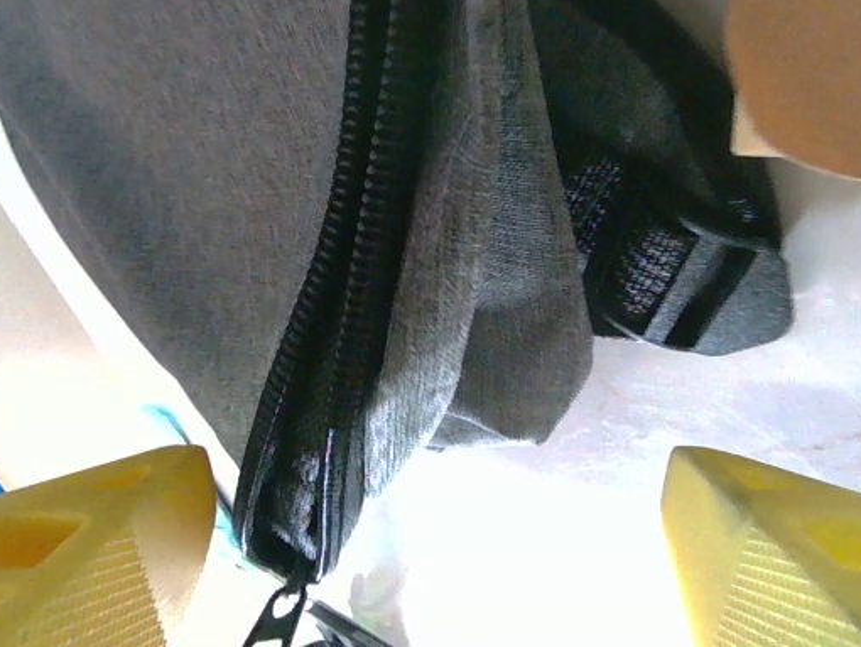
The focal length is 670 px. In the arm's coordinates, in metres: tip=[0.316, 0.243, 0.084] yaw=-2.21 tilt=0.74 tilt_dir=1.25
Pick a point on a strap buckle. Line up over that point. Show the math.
Strap buckle: pixel (679, 293)
Where the gripper would land: (638, 274)
Gap right in the image ≈ 0.008 m
Gap up in the image ≈ 0.000 m
Image right, in the arm's axes = (cos(yaw), sin(yaw)) = (cos(-2.21), sin(-2.21)) = (-0.597, -0.803)
Image up, in the arm's axes = (-sin(yaw), cos(yaw)) = (0.803, -0.597)
Move = gap right × image right + gap up × image up = 0.008 × (-0.597, -0.803) + 0.000 × (0.803, -0.597) = (-0.005, -0.006) m
Goal = tip + move = (0.316, 0.243) + (-0.005, -0.006) = (0.311, 0.237) m
Length of the move = √((-0.005)² + (-0.006)²) = 0.008 m
Lined up before the move (within 0.02 m)? 0.008 < 0.02, so yes
